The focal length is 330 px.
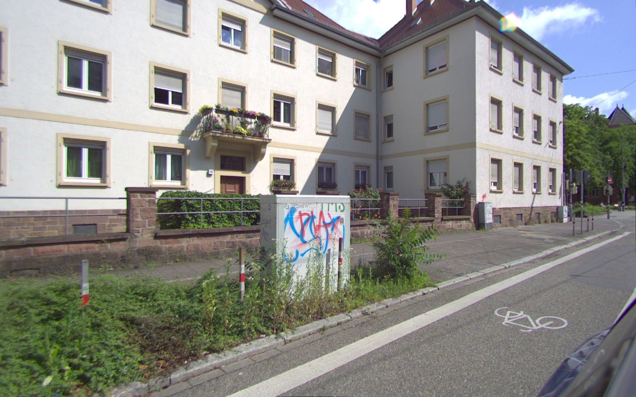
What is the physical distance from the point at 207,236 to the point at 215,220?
678mm

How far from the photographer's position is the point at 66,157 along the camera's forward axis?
36.5ft

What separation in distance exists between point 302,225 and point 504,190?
52.1ft

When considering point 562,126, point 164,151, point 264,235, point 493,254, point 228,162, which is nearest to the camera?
point 264,235

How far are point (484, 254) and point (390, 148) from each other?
1167cm

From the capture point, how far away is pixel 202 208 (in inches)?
324

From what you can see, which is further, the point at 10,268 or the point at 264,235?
the point at 10,268

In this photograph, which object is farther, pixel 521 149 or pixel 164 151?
pixel 521 149

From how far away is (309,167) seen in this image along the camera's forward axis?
56.1 ft

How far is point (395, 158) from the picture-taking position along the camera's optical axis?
19.5 m

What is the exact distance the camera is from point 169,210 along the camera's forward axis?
8197 mm

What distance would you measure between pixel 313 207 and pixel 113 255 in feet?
14.5

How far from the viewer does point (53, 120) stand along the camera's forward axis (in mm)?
10833

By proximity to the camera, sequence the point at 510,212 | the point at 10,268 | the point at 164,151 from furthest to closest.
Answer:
1. the point at 510,212
2. the point at 164,151
3. the point at 10,268

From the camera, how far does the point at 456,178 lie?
16407 mm

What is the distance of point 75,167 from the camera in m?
11.4

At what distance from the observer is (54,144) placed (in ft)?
35.5

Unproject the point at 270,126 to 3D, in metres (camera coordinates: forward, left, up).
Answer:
(15.67, 2.07, 3.14)

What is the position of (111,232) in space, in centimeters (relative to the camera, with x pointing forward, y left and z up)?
(676, 415, -74)

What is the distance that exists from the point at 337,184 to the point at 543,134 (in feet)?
44.3

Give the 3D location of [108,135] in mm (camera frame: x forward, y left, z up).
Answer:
(11719, 7304, 2026)

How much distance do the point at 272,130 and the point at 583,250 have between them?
498 inches

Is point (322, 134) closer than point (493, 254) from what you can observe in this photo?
No
